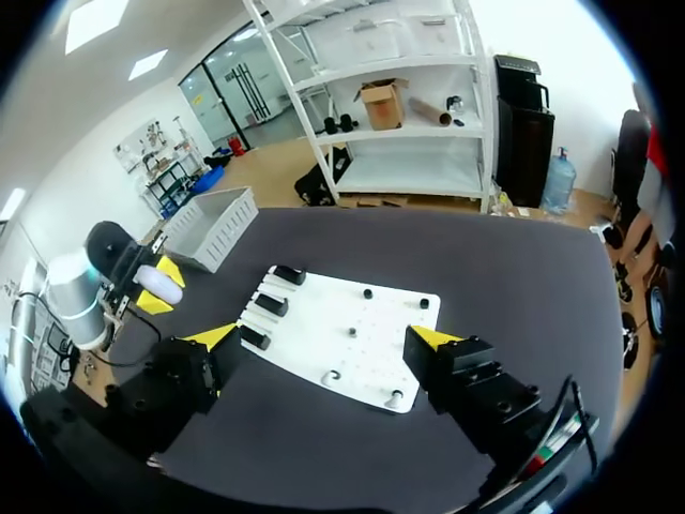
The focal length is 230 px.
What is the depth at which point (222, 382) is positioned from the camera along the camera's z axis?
7.4 cm

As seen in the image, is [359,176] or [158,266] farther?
[359,176]

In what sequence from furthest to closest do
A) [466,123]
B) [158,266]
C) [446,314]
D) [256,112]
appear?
[256,112] → [466,123] → [446,314] → [158,266]

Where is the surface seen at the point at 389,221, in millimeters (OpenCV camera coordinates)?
(111, -53, 410)

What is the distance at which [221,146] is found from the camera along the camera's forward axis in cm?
427.0

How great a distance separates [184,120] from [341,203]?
167.94 inches

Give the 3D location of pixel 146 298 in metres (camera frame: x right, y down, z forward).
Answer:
(-0.189, 0.050, 0.173)

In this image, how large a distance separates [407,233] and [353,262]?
0.11 metres

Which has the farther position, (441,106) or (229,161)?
(229,161)

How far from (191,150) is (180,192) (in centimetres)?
103.5

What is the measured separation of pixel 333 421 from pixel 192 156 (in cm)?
498.2

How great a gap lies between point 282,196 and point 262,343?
82.73 inches

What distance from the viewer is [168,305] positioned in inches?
7.11

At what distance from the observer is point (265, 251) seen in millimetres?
471

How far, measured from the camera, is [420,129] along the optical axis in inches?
41.02

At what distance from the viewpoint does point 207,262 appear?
18.22 inches

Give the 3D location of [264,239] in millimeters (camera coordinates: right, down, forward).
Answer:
(-146, -23, 500)

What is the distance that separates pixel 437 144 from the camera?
1.51 meters

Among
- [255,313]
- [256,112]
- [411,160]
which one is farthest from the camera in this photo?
[256,112]

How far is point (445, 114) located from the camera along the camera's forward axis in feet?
3.15

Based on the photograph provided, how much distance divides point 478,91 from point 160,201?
4408 mm

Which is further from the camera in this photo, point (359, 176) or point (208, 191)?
point (208, 191)

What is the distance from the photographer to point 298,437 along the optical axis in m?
0.21
